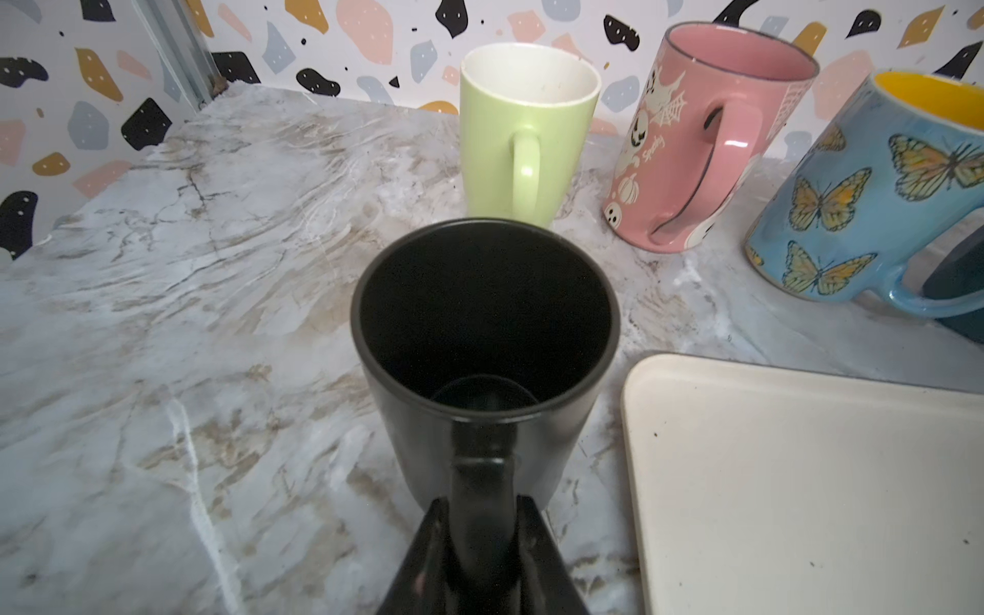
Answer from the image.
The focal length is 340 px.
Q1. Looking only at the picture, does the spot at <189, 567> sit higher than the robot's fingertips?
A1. no

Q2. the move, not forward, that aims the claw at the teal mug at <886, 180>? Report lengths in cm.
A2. 22.6 centimeters right / 6.8 centimeters up

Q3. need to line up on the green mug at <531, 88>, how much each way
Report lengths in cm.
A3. 3.4 centimeters right / 11.6 centimeters up

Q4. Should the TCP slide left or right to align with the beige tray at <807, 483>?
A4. right

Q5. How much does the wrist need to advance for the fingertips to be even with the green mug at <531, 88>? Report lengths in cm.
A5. 21.1 centimeters

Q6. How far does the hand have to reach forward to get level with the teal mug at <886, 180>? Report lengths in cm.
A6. 14.2 centimeters

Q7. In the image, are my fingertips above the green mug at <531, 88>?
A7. no

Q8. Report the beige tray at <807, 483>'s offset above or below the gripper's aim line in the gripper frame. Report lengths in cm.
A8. 6.1 centimeters down

